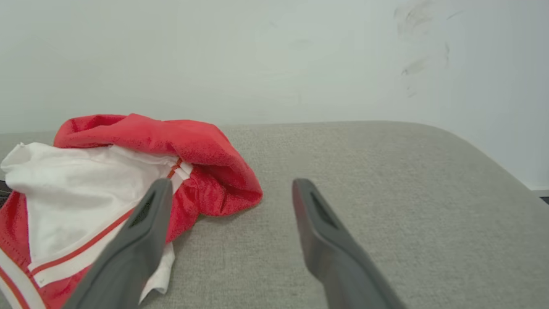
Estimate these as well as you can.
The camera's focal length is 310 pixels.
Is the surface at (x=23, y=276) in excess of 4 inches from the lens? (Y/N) Y
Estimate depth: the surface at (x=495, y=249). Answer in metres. 0.250 metres
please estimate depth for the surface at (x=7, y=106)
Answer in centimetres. 50.1 centimetres
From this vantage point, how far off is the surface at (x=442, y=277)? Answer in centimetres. 22.1 centimetres
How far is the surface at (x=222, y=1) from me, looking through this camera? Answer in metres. 0.480 metres
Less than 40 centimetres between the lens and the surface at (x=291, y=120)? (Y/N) N
